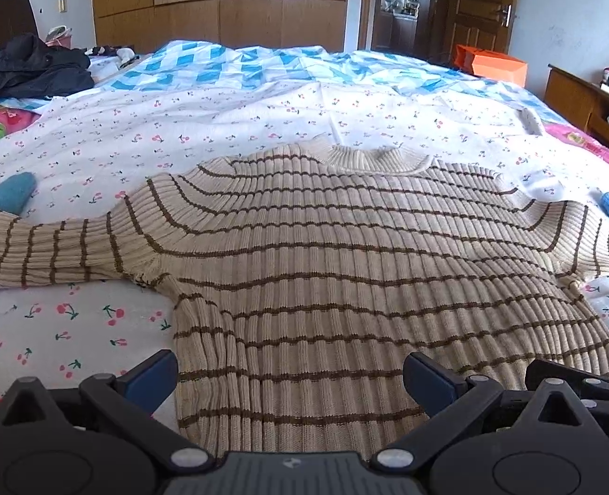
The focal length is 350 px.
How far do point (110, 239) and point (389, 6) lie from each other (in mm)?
5520

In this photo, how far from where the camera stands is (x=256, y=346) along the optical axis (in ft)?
0.675

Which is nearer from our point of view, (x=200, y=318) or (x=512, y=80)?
(x=200, y=318)

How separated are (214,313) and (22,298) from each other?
161 mm

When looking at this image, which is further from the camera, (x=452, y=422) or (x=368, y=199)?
(x=368, y=199)

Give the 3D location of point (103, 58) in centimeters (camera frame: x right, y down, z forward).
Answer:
(-72.6, -71.6, 99.7)

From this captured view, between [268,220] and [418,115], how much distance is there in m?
0.379

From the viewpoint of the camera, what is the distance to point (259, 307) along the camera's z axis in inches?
9.01

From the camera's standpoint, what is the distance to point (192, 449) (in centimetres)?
5.8

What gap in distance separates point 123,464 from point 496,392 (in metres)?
0.093

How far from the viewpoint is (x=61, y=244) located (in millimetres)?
230

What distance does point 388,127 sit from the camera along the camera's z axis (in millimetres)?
509

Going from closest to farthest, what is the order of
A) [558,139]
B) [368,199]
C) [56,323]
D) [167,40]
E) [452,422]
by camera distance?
[452,422]
[56,323]
[368,199]
[558,139]
[167,40]

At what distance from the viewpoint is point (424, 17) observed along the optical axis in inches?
135.36

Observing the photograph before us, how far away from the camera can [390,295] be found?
0.820ft

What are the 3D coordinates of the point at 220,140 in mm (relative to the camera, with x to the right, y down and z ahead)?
(-112, -146, 450)

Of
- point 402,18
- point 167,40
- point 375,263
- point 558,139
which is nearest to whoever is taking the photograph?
point 375,263

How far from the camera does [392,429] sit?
164 mm

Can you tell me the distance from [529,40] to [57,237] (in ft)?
9.348

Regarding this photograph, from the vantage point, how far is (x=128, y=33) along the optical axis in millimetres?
1817

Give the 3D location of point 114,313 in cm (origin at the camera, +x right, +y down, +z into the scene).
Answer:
(-12.8, 4.3, 20.9)

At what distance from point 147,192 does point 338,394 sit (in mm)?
232

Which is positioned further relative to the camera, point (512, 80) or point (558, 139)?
point (512, 80)
